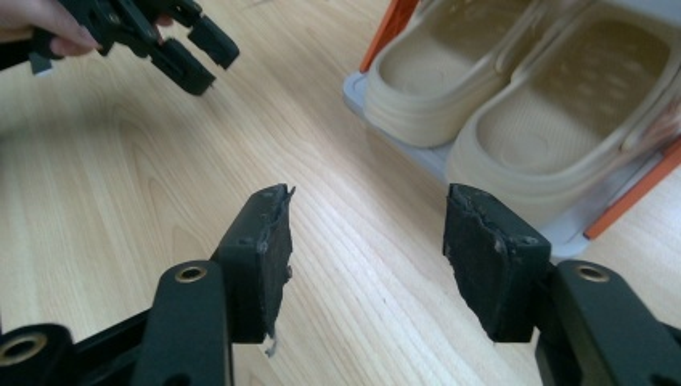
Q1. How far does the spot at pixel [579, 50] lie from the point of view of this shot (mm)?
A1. 259mm

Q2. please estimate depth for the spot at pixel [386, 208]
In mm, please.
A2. 270mm

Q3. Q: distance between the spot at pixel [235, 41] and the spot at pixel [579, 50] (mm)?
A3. 340mm

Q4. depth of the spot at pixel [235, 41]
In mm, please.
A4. 403mm

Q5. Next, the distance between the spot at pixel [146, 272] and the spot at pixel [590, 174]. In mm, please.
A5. 300mm

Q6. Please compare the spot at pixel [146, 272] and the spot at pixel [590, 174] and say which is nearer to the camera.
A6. The spot at pixel [590, 174]

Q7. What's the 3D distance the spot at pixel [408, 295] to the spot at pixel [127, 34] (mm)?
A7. 248mm

